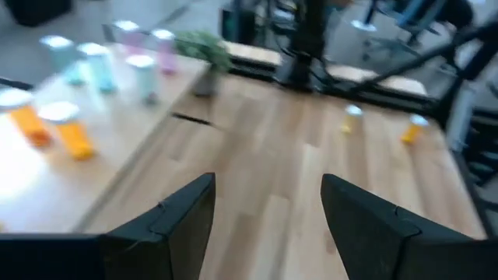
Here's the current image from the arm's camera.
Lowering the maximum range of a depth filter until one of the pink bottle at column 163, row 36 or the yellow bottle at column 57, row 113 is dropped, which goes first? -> The pink bottle.
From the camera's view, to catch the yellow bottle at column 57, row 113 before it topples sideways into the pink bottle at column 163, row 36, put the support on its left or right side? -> Right.
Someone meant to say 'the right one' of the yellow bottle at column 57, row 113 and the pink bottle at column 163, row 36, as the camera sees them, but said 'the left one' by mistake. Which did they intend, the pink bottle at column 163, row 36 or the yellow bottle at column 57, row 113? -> The pink bottle.
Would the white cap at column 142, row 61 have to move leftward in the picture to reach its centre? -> No.
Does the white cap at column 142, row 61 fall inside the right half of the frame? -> No.
